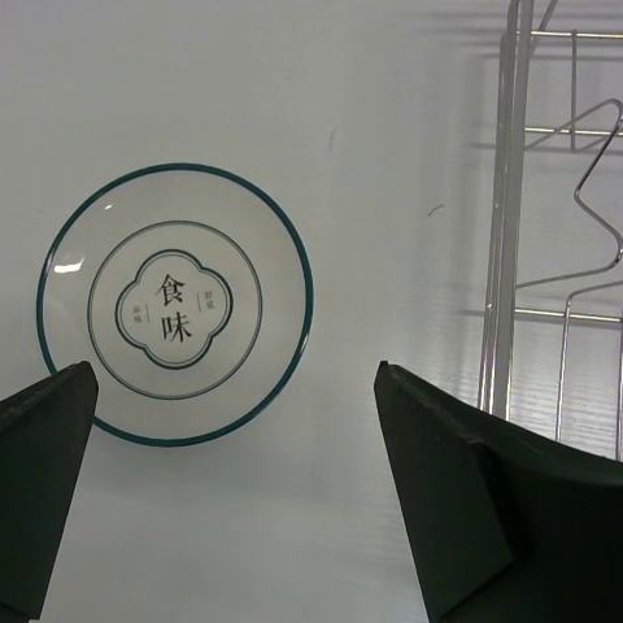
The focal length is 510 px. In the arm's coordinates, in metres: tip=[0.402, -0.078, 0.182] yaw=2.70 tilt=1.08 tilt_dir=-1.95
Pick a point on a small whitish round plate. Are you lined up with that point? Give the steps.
Small whitish round plate: pixel (177, 286)
Spot straight below the gripper: (275, 397)
Offset right in the picture ≈ -0.065 m
Offset up in the picture ≈ 0.075 m
Picture right, in the arm's axes = (cos(yaw), sin(yaw)) = (cos(2.70), sin(2.70)) = (-0.904, 0.427)
Picture up, in the arm's axes = (-sin(yaw), cos(yaw)) = (-0.427, -0.904)
Move = offset right × picture right + offset up × picture up = -0.065 × (-0.904, 0.427) + 0.075 × (-0.427, -0.904) = (0.027, -0.096) m
Target = tip + move = (0.402, -0.078) + (0.027, -0.096) = (0.429, -0.174) m
Length of the move = √(0.027² + (-0.096)²) = 0.100 m
Lined up (within 0.02 m)? 0.100 ≥ 0.02, so no
